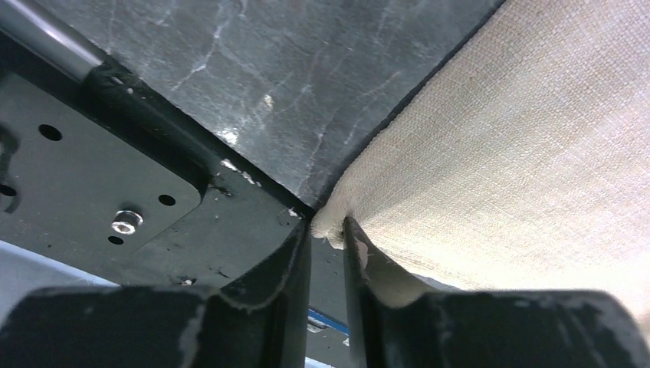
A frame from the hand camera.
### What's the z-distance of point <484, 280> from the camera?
185 millimetres

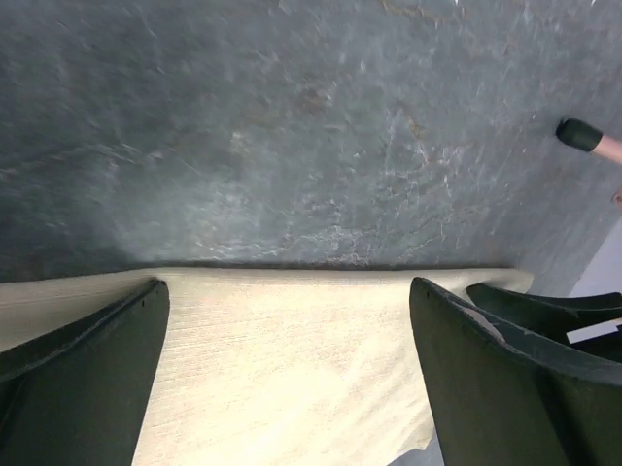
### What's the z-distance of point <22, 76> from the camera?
94 millimetres

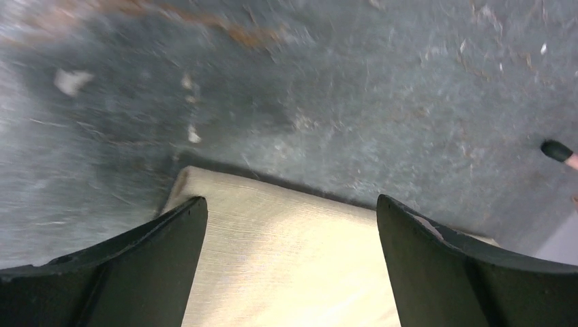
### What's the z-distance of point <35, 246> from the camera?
123 millimetres

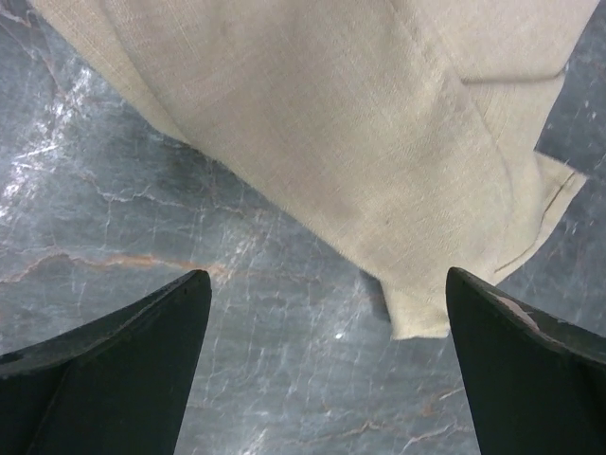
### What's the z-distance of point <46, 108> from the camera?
162 millimetres

